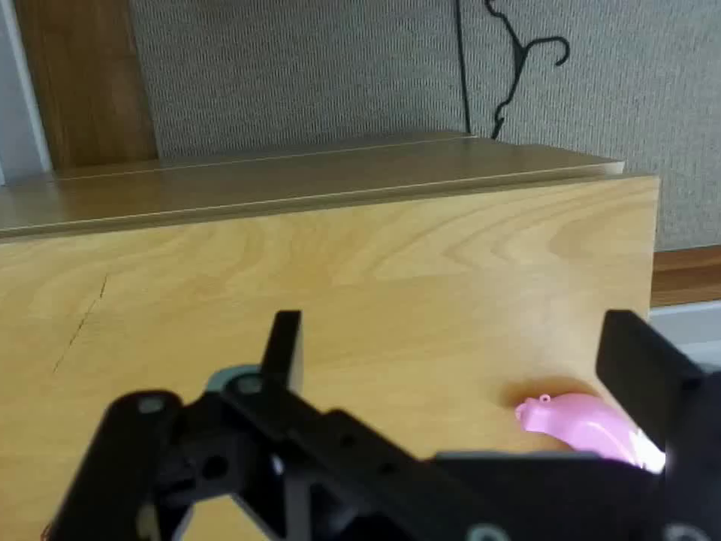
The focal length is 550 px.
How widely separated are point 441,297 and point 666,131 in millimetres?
1043

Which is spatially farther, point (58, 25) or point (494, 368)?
point (58, 25)

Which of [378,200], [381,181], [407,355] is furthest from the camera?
[381,181]

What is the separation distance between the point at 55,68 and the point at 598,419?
1.165 m

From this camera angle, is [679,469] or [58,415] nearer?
[679,469]

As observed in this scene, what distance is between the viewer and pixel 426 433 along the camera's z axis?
0.523m

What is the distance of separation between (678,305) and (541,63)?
0.700 meters

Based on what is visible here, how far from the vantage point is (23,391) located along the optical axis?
18.49 inches

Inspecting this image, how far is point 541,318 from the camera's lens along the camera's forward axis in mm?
497

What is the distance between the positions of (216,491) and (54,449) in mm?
464

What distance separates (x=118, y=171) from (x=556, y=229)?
2.644 ft

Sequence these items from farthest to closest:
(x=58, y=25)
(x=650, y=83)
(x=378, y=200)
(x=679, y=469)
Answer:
(x=650, y=83)
(x=58, y=25)
(x=378, y=200)
(x=679, y=469)

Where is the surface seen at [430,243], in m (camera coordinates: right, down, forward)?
(0.059, -0.023, 0.465)

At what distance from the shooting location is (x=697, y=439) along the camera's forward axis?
0.092m

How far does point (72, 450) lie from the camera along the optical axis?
49.2 cm

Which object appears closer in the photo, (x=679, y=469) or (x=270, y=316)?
(x=679, y=469)

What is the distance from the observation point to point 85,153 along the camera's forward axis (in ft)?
3.799

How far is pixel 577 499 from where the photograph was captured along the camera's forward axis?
8.7cm

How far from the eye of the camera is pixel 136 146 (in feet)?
3.808

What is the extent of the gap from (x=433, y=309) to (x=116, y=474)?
1.344ft

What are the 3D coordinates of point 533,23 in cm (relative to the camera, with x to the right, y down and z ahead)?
(35.9, -51.3, 116.0)

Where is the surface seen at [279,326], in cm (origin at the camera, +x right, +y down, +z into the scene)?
(-2.1, 1.5, 14.3)

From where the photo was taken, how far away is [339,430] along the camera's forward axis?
3.66 inches
